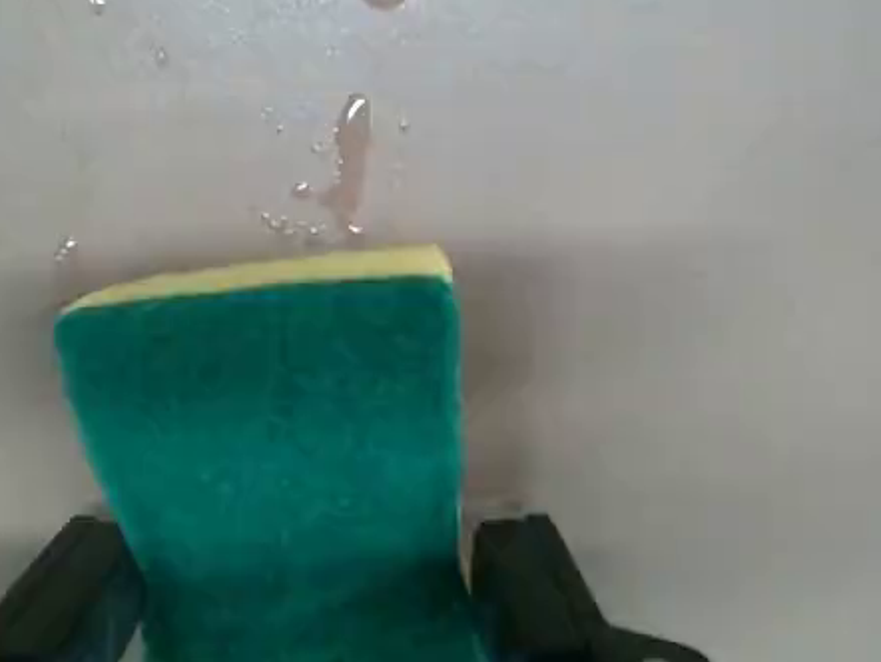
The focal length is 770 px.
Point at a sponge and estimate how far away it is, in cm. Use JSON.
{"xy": [266, 407], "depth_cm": 12.8}
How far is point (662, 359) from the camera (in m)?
0.16
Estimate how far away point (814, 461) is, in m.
0.17
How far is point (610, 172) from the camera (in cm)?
15.2
